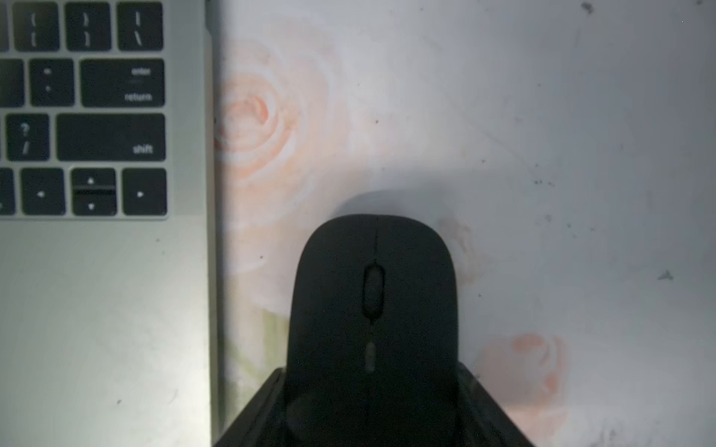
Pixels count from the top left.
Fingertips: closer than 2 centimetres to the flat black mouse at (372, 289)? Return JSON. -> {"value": false}
